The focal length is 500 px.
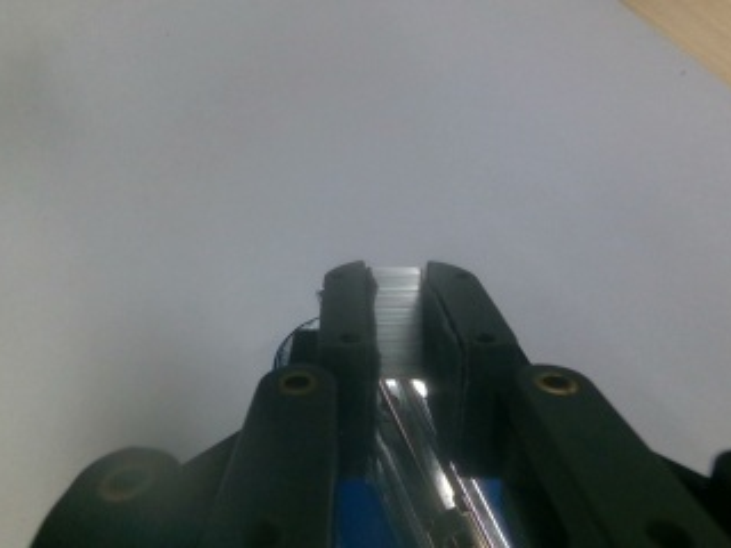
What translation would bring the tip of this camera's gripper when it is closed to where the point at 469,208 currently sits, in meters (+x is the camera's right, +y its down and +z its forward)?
(0.036, -0.033, 0.089)

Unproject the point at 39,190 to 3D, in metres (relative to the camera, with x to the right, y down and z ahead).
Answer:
(-0.148, -0.038, 0.219)

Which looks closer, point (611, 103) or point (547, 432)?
point (547, 432)

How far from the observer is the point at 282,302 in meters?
0.185

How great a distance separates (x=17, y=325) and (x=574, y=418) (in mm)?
201

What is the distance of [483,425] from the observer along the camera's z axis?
0.078 m

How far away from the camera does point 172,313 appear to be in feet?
0.605

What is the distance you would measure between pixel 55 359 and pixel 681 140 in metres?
0.266

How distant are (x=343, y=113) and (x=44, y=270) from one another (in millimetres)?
146

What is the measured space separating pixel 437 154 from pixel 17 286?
0.598 feet

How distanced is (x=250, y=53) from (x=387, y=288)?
0.206 metres

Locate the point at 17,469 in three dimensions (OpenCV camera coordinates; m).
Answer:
(-0.115, 0.064, 0.159)

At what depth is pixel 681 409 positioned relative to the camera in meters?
0.159

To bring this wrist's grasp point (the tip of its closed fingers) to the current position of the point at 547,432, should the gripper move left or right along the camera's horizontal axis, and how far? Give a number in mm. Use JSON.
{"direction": "right", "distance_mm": 17}

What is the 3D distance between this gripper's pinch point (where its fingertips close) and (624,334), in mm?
104

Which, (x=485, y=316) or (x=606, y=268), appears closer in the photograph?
(x=485, y=316)

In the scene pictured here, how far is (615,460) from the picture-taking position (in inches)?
2.23

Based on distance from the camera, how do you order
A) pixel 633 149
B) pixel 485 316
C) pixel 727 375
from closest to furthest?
1. pixel 485 316
2. pixel 727 375
3. pixel 633 149

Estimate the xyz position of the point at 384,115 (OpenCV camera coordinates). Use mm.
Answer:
(9, -74, 231)

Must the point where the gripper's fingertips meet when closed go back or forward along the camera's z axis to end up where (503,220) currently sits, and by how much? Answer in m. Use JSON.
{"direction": "forward", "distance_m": 0.086}

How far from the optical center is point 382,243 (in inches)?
7.71

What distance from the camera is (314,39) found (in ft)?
0.861

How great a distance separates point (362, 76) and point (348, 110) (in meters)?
0.025

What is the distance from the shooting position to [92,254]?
0.200m

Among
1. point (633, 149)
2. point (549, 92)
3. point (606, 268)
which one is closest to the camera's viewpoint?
point (606, 268)

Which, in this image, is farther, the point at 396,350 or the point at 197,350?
the point at 197,350

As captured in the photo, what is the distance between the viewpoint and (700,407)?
15.9 centimetres
